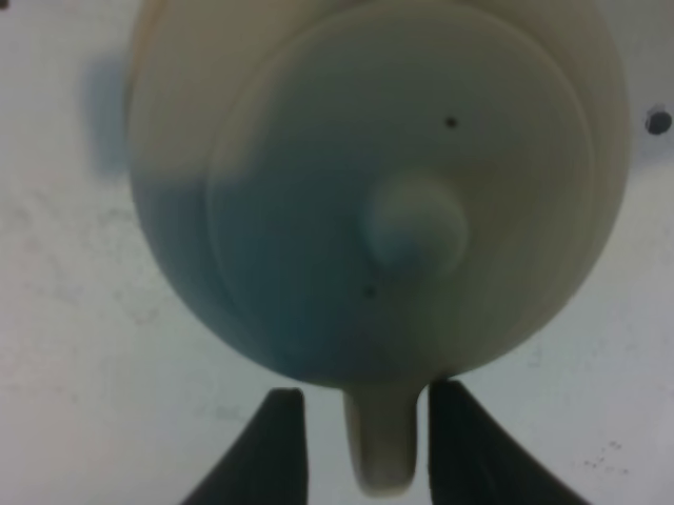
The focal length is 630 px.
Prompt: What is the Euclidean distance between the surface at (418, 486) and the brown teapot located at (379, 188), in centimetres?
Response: Roughly 14.6 cm.

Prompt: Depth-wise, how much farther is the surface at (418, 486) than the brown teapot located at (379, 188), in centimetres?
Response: Roughly 11.8 cm.

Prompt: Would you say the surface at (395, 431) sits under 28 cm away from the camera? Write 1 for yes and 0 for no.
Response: 1

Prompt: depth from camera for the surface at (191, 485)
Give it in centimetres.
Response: Roughly 20.7 cm.

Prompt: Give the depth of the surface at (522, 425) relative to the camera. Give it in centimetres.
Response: Roughly 20.0 cm.

